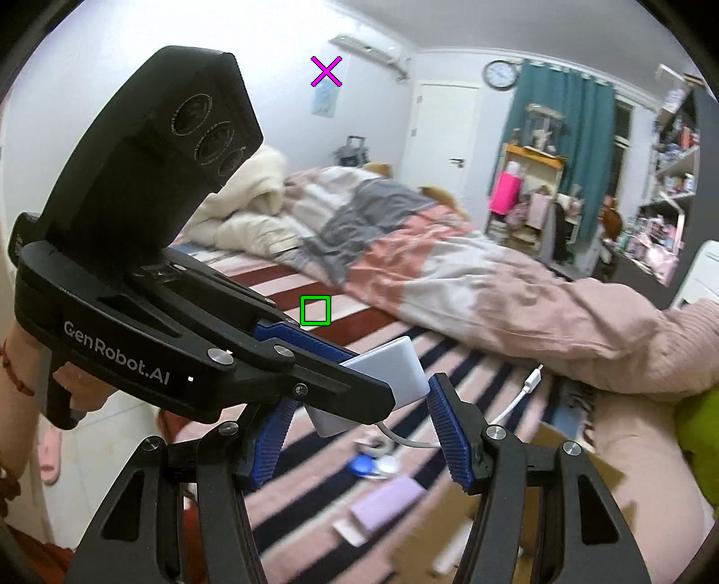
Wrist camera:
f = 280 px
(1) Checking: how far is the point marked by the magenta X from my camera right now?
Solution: 75.9 inches
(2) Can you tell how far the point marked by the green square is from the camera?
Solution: 23.4 inches
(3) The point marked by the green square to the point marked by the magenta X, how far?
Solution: 103.8 inches
